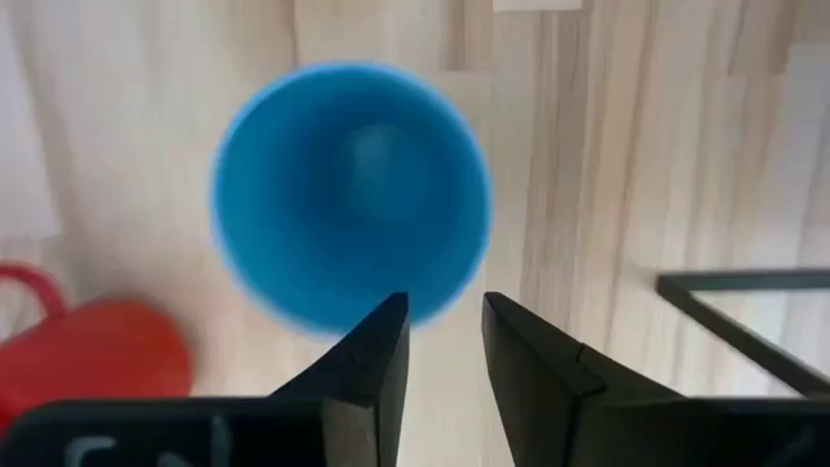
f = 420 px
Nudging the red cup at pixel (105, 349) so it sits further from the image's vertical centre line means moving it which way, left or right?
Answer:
left
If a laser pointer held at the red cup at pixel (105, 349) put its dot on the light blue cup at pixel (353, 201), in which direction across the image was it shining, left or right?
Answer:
right
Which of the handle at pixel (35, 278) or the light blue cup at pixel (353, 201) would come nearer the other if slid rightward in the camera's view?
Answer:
the handle
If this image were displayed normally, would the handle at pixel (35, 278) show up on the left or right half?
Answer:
left
